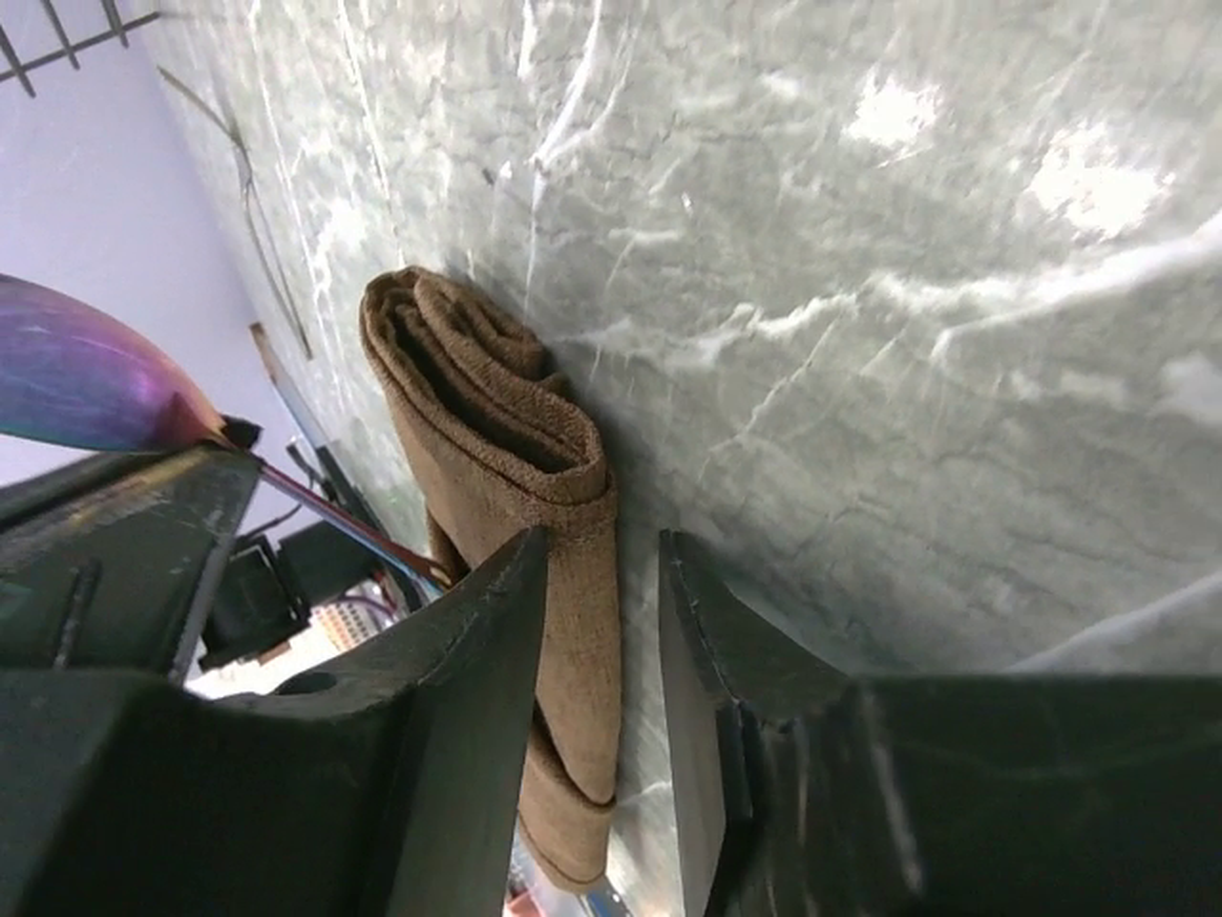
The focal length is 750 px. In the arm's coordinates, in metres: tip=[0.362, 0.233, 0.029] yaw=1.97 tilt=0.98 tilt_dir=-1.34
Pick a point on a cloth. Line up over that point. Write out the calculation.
Cloth: pixel (506, 457)
Spot straight below the gripper: (654, 519)
Offset right in the image ≈ -0.024 m
Offset up in the image ≈ 0.009 m
Image right, in the arm's axes = (cos(yaw), sin(yaw)) = (cos(1.97), sin(1.97)) = (-0.389, 0.921)
Image up, in the arm's axes = (-sin(yaw), cos(yaw)) = (-0.921, -0.389)
Move = offset right × image right + offset up × image up = -0.024 × (-0.389, 0.921) + 0.009 × (-0.921, -0.389) = (0.001, -0.026) m
Goal = tip + move = (0.362, 0.233) + (0.001, -0.026) = (0.363, 0.207) m
Length of the move = √(0.001² + (-0.026)²) = 0.026 m
Lined up before the move (within 0.02 m)? 0.026 ≥ 0.02, so no
